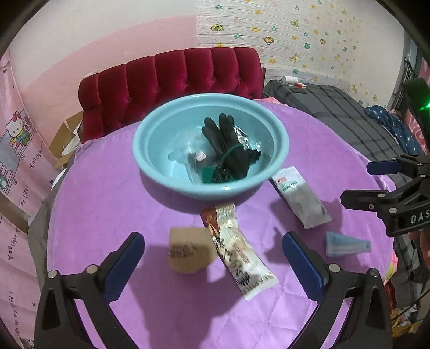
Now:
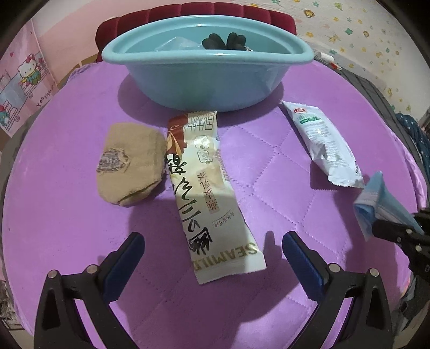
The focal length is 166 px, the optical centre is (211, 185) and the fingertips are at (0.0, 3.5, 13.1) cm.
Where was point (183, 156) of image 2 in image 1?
[220, 236]
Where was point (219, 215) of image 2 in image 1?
[251, 264]
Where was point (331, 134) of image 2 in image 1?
[305, 194]
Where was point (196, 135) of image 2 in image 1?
[224, 221]
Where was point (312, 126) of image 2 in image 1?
[292, 191]
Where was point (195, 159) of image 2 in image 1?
[228, 236]
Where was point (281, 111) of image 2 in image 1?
[269, 181]
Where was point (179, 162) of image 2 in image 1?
[220, 240]
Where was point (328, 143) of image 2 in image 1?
[303, 202]
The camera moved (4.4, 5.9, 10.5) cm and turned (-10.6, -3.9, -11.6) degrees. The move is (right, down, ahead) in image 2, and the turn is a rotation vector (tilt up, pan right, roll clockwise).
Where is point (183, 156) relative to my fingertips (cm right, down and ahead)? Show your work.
Same point in image 1: (220, 236)
Lens distortion: small
Without the rotation = (220, 236) rotated by (10.6, 3.9, 11.6) degrees = (224, 206)
Shift in y = 206 - 156 = 50 px
Pixels from centre = 206 - 185 = 21 px
Depth = (focal length * move down - pixels from centre * move ahead) / shift = (166 * 5.9 - 21 * 10.5) / 50 = (979.4 - 220.5) / 50 = 758.9 / 50 = 15.2 cm
Right of the camera = (x - centre x) * depth / focal length = (183 - 211) * 15.2 / 166 = -2.6 cm
Down from the camera = (y - centre y) * depth / focal length = (156 - 185) * 15.2 / 166 = -2.7 cm
From the fingertips = (right, down, depth) - fingertips = (-2.6, -2.7, 15.2) - (0.0, 3.5, 13.1) = (-2.6, -6.2, 2.1) cm
If I closed now, would that point be between the fingertips? no
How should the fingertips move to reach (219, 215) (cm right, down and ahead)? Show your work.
Same point in image 1: (251, 264)
Lens distortion: too large to triangulate
Depth: about 11.6 cm
Right of the camera = (x - centre x) * depth / focal length = (219 - 211) * 11.6 / 166 = 0.6 cm
Down from the camera = (y - centre y) * depth / focal length = (215 - 185) * 11.6 / 166 = 2.1 cm
From the fingertips = (right, down, depth) - fingertips = (0.6, 2.1, 11.6) - (0.0, 3.5, 13.1) = (0.6, -1.4, -1.5) cm
If I closed now, would that point be between the fingertips? maybe
